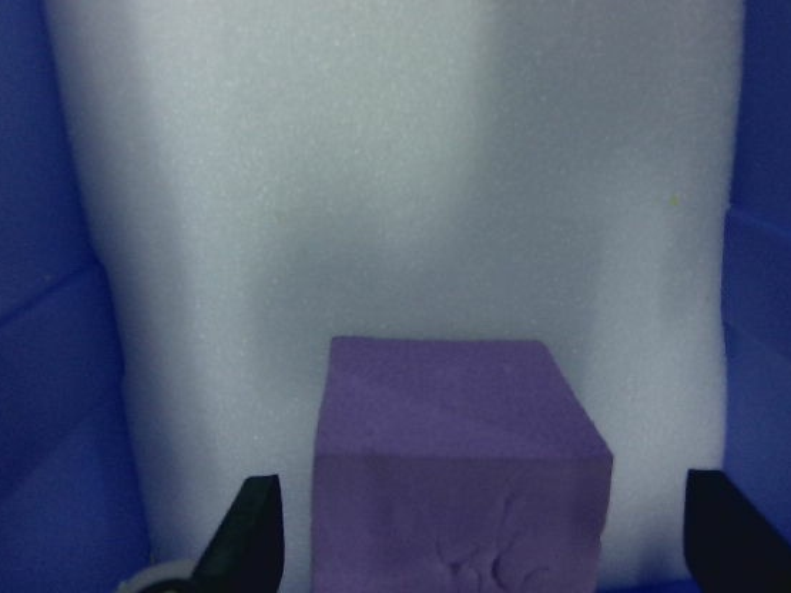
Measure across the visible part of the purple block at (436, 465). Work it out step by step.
Physical size ≈ 5.6 cm
Edges: (315, 465), (612, 465)
Size in pixels = 612 - 315 = 297 px
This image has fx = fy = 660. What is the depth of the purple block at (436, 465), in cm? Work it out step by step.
Distance = focal length * physical size / size in pixels = 660 * 5.6 / 297 = 12.4 cm
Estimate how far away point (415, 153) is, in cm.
16.5
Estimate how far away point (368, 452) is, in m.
0.125
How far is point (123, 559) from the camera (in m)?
0.178
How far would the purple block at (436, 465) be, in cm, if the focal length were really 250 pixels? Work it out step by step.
Distance = focal length * physical size / size in pixels = 250 * 5.6 / 297 = 4.7 cm
